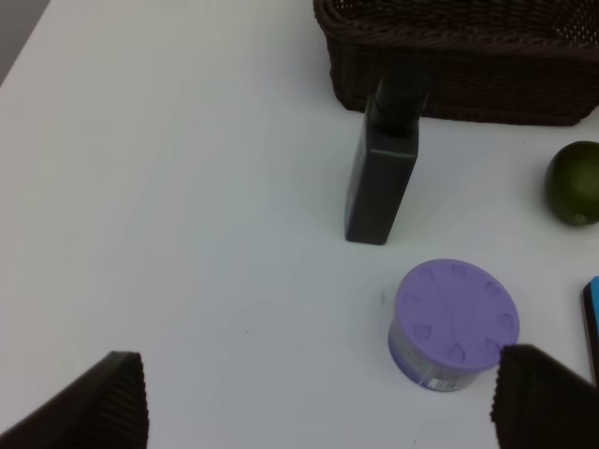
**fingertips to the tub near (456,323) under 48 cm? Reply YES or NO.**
YES

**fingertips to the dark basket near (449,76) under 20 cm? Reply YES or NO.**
NO

